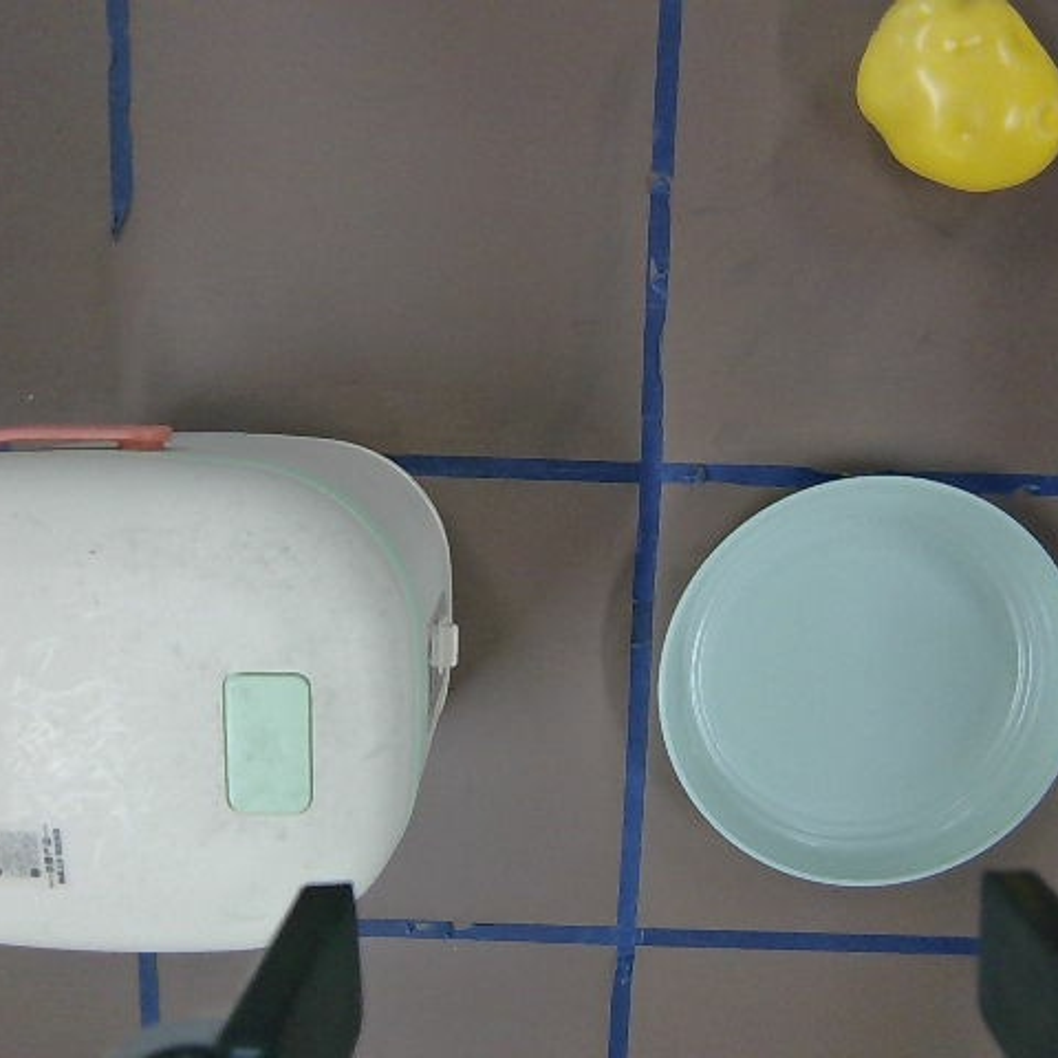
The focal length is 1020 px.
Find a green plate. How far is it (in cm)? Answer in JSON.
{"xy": [873, 660], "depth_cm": 49.5}
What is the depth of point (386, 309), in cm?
47.1
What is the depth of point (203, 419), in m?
0.479
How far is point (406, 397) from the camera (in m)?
0.478
